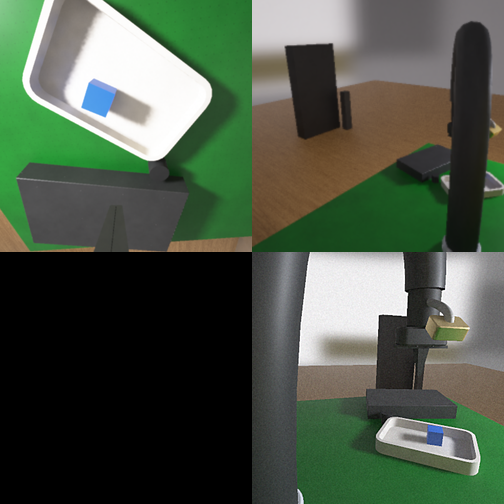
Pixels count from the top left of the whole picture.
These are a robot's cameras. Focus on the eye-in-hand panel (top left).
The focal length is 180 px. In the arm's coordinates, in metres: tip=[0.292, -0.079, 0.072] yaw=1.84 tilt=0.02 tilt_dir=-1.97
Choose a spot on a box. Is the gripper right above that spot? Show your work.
Box: pixel (87, 200)
Where the gripper would land: (123, 129)
Error right in the picture ≈ -0.054 m
Error up in the picture ≈ -0.096 m
Picture right, in the arm's axes = (cos(yaw), sin(yaw)) = (cos(1.84), sin(1.84)) = (-0.266, 0.964)
Picture up, in the arm's axes = (-sin(yaw), cos(yaw)) = (-0.964, -0.266)
Move = error right × picture right + error up × picture up = -0.054 × (-0.266, 0.964) + (-0.096) × (-0.964, -0.266) = (0.107, -0.027) m
Goal = tip + move = (0.292, -0.079) + (0.107, -0.027) = (0.399, -0.106) m
Length of the move = √(0.107² + (-0.027)²) = 0.110 m
Lined up (within 0.02 m)? 0.110 ≥ 0.02, so no
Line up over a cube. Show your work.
Cube: pixel (98, 97)
Where the gripper would land: (123, 129)
Error right in the picture ≈ -0.024 m
Error up in the picture ≈ 0.051 m
Picture right, in the arm's axes = (cos(yaw), sin(yaw)) = (cos(1.84), sin(1.84)) = (-0.266, 0.964)
Picture up, in the arm's axes = (-sin(yaw), cos(yaw)) = (-0.964, -0.266)
Move = error right × picture right + error up × picture up = -0.024 × (-0.266, 0.964) + 0.051 × (-0.964, -0.266) = (-0.043, -0.037) m
Goal = tip + move = (0.292, -0.079) + (-0.043, -0.037) = (0.249, -0.116) m
Length of the move = √((-0.043)² + (-0.037)²) = 0.057 m
Lined up before moving (within 0.02 m)? 0.057 ≥ 0.02, so no
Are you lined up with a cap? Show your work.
Cap: pixel (158, 169)
Where the gripper would land: (123, 129)
Error right in the picture ≈ 0.047 m
Error up in the picture ≈ -0.049 m
Picture right, in the arm's axes = (cos(yaw), sin(yaw)) = (cos(1.84), sin(1.84)) = (-0.266, 0.964)
Picture up, in the arm's axes = (-sin(yaw), cos(yaw)) = (-0.964, -0.266)
Move = error right × picture right + error up × picture up = 0.047 × (-0.266, 0.964) + (-0.049) × (-0.964, -0.266) = (0.035, 0.058) m
Goal = tip + move = (0.292, -0.079) + (0.035, 0.058) = (0.327, -0.021) m
Length of the move = √(0.035² + 0.058²) = 0.068 m
Lined up (within 0.02 m)? 0.068 ≥ 0.02, so no
